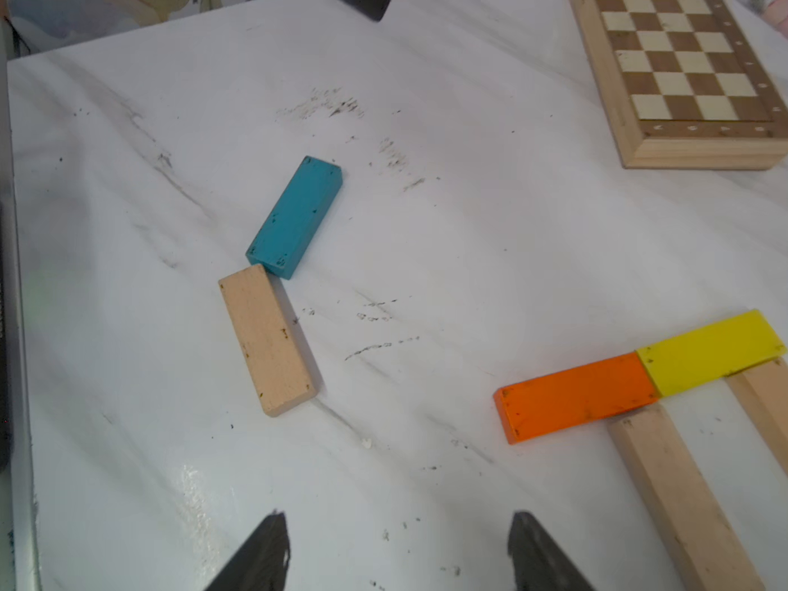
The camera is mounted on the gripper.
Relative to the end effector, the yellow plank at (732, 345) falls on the right.
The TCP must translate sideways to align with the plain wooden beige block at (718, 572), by 6.3 in to the right.
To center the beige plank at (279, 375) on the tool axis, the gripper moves 2.8 in to the left and 1.4 in down.
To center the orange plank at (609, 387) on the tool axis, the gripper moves 4.9 in to the right and 1.7 in down.
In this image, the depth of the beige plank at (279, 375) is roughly 8.7 in.
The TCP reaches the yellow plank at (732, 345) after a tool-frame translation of 8.2 in to the right, 1.1 in down and 5.7 in forward.
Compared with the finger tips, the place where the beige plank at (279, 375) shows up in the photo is higher.
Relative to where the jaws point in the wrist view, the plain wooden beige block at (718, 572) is 3.9 in down.
